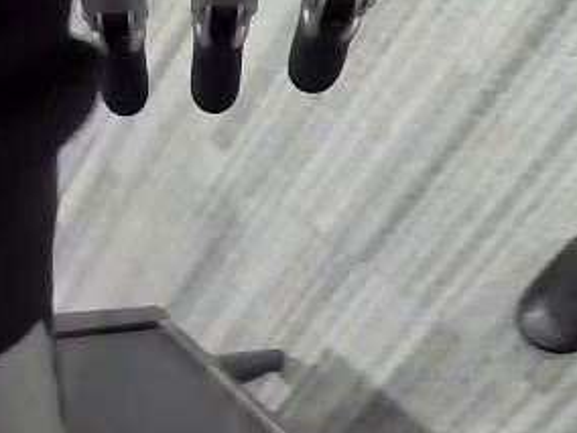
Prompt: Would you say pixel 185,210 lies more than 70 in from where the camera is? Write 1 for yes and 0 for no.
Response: 0

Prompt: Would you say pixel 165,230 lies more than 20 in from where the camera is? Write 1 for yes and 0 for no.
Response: 1

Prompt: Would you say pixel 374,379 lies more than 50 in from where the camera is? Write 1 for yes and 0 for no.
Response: 0

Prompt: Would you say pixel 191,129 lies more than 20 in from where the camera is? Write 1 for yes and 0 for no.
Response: 1

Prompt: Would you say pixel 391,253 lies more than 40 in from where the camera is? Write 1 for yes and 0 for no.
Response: 0

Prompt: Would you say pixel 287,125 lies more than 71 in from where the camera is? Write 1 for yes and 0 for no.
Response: 0

